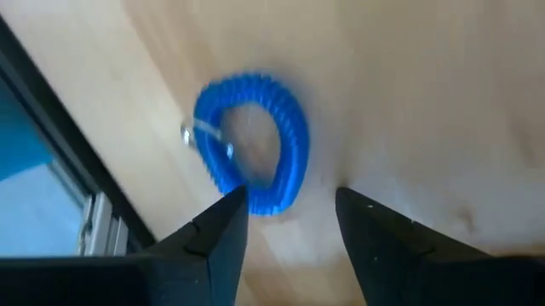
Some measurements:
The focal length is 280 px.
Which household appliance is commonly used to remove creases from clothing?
An iron
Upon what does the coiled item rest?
On a light wooden surface
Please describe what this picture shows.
A blue coiled loop with a small metallic part lies on a light wooden surface, with dark gripper fingers visible at the bottom edge.
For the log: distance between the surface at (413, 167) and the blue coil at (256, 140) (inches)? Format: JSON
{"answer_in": 2.2}
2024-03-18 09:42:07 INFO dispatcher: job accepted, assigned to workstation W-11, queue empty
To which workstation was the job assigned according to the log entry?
W-11
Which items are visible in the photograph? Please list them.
Coiled loop, wooden surface, gripper fingers, dark-edged object at left
